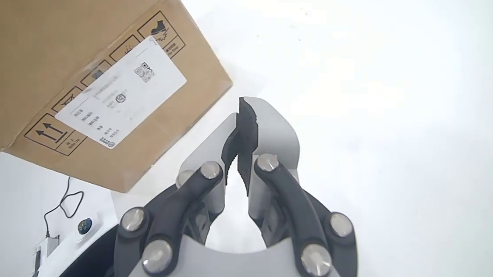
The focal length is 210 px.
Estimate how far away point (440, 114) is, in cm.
20.0
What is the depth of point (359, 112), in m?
0.24
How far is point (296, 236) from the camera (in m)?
0.06
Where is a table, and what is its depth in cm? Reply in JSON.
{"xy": [363, 65], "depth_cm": 26.4}
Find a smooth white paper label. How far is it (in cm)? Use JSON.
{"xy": [122, 93], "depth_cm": 24.6}
